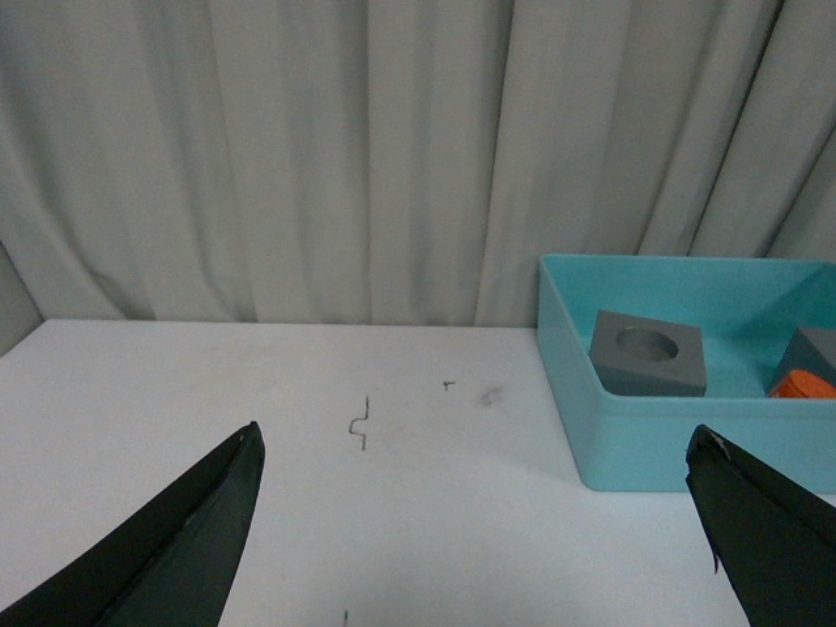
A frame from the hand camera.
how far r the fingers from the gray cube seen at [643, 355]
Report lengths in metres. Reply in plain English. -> The separation between the fingertips and the gray cube seen at [643, 355] measures 0.379 m.
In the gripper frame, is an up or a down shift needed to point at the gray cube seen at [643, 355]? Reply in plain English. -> In the end effector's frame, pointing straight at the gray cube seen at [643, 355] requires the gripper to move down.
